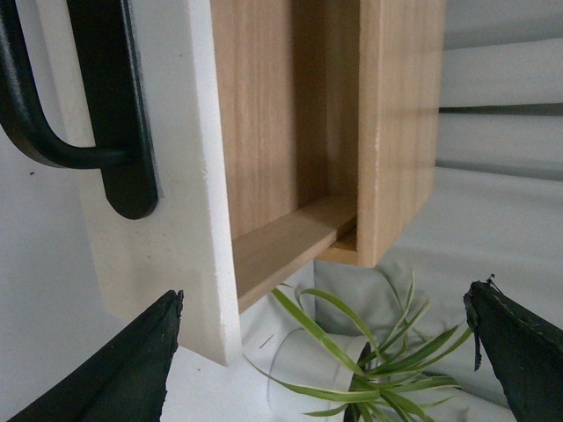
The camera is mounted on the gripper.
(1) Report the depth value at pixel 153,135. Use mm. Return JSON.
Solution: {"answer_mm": 112}
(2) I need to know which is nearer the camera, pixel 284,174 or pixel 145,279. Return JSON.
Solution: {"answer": "pixel 145,279"}
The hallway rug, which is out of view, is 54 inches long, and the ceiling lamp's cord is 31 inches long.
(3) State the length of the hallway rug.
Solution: 54 inches
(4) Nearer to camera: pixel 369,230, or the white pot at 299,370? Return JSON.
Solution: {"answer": "pixel 369,230"}
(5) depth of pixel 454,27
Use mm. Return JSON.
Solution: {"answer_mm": 421}
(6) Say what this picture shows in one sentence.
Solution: A white door with a black handle stands open beside a light wooden cabinet, with a green potted plant nearby and dark gripper fingers at the edges of the view.
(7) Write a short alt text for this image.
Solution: Open wooden cabinet beside a potted plant
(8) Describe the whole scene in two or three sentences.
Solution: The view is tilted, showing an open white door with a black handle and the light wood interior behind it. A spiky green plant in a white pot sits near the bottom, in front of pale, wall-like surfaces. Two dark gripper fingers reach in from the lower left and lower right.
